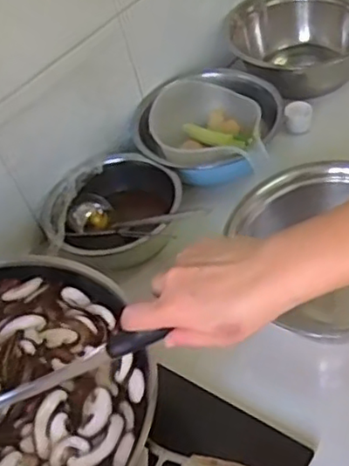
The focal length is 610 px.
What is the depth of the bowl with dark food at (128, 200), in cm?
85.5
